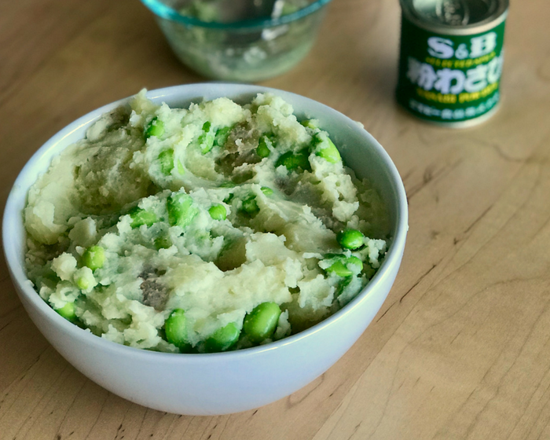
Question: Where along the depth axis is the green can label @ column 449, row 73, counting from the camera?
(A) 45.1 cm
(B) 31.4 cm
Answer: A

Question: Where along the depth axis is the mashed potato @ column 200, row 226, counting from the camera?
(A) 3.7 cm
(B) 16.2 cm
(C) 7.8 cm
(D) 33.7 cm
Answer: D

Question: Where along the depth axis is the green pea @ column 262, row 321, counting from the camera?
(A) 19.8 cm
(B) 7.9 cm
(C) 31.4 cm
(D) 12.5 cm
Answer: C

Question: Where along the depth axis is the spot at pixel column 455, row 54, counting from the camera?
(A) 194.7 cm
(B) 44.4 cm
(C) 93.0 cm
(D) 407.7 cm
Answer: B

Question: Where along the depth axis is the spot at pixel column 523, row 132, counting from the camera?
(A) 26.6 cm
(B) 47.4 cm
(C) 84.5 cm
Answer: B

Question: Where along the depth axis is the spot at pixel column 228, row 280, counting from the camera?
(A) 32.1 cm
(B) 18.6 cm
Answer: A

